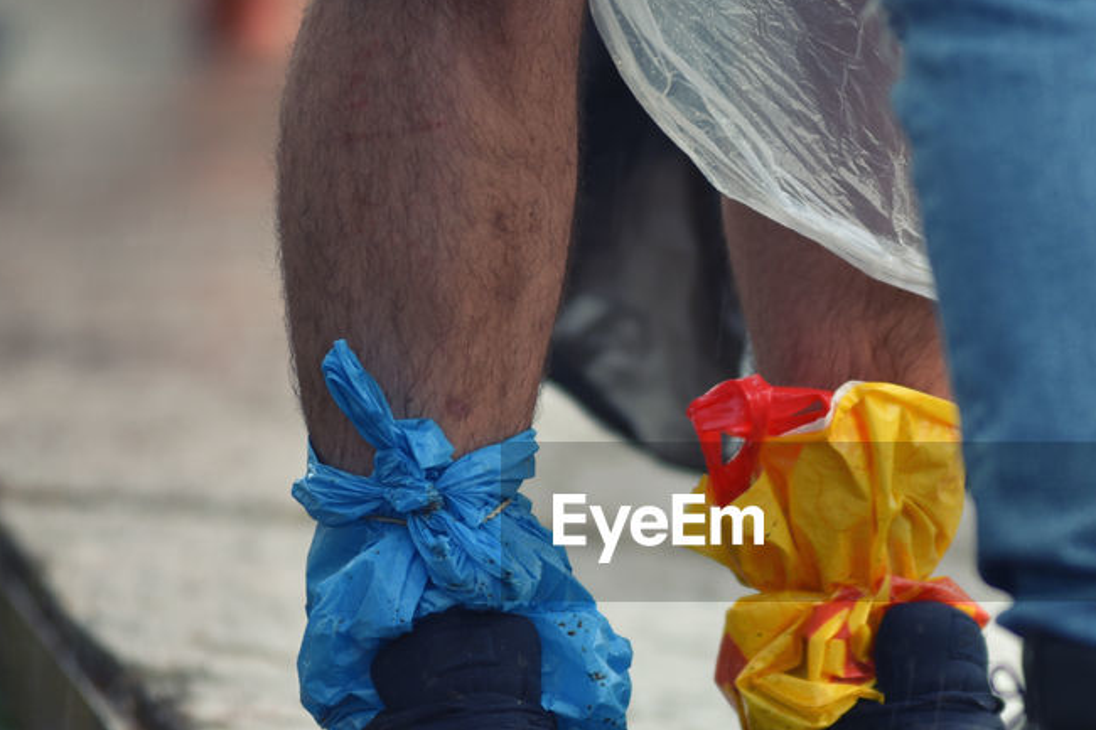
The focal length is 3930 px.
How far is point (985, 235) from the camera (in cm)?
164.1
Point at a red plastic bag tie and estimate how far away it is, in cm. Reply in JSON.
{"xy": [747, 427], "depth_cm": 206.5}
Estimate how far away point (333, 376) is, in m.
1.96
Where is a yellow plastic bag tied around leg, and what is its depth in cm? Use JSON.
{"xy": [823, 540], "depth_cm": 205.9}
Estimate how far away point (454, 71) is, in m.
1.98
